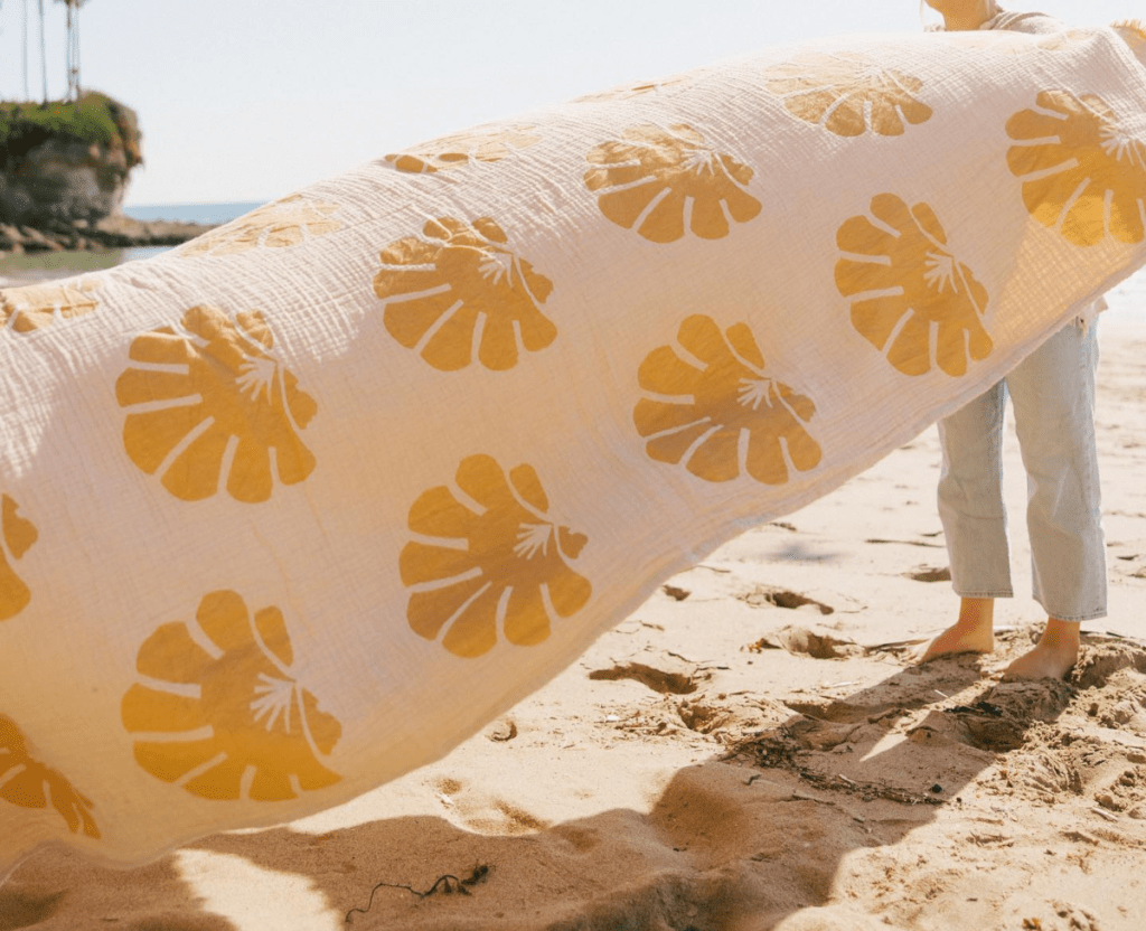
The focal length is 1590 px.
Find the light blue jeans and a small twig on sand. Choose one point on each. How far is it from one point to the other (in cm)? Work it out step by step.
Light blue jeans: pixel (1049, 481), depth: about 300.9 cm
Small twig on sand: pixel (439, 883), depth: about 244.1 cm
Difference in the image plane: about 126.4 cm
Depth difference = 300.9 - 244.1 = 56.8 cm
Total distance = sqrt(difference in the image plane^2 + depth difference^2) = sqrt(126.4^2 + 56.8^2) = 138.6 cm
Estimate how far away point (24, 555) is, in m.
2.094
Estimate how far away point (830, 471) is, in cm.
239.3
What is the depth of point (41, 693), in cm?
209.5
